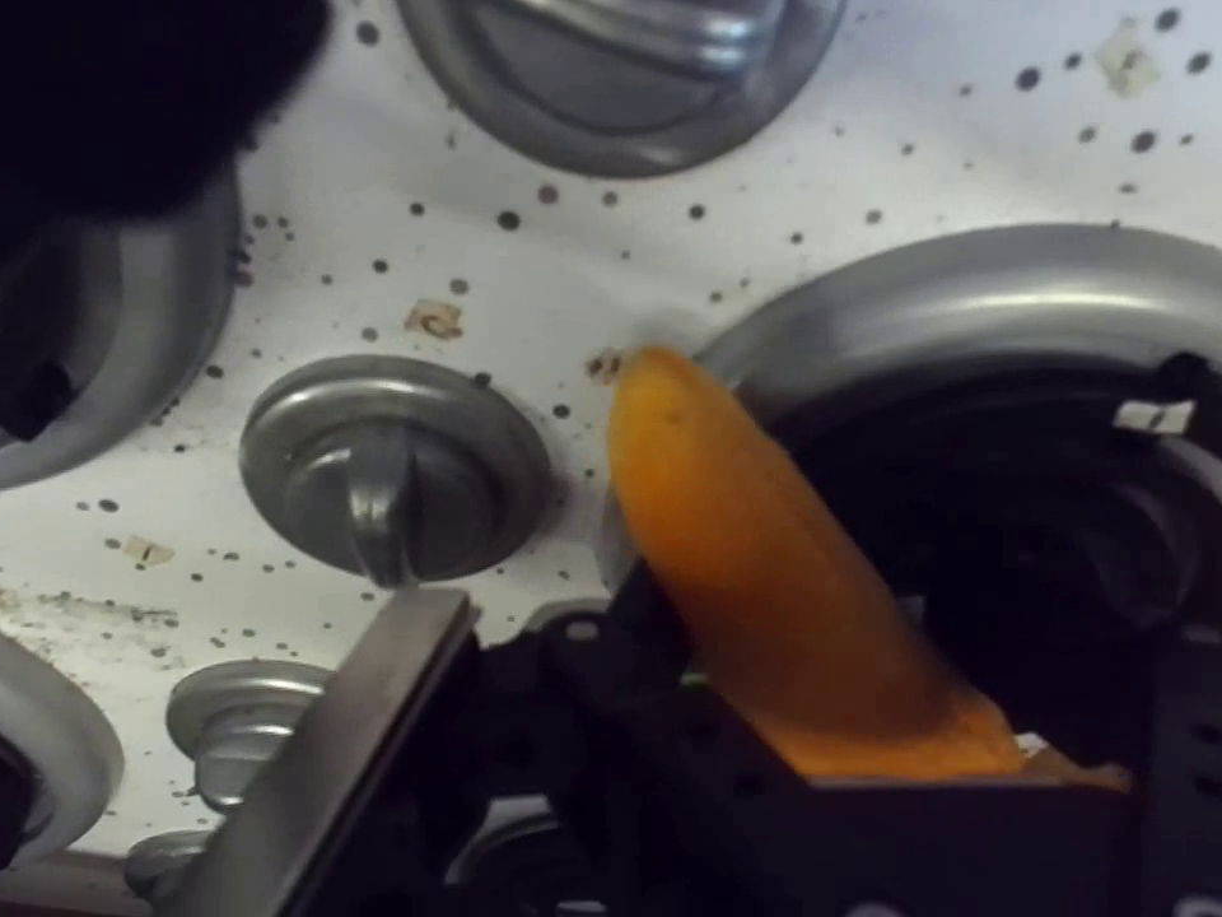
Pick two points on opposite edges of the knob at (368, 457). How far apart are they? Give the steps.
Actual span ≈ 5.4 cm
Opposite edges: (254, 409), (535, 528)
Span in the image = √((535 - 254)² + (528 - 409)²) = 305 px
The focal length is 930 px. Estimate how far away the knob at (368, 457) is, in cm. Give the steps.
Depth = focal length · actual span / span in the image = 930 · 5.4 / 305 = 16.5 cm
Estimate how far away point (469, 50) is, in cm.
12.0
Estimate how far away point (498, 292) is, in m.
0.149
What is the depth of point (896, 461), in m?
0.149
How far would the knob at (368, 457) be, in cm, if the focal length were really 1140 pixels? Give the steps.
Depth = focal length · actual span / span in the image = 1140 · 5.4 / 305 = 20.2 cm
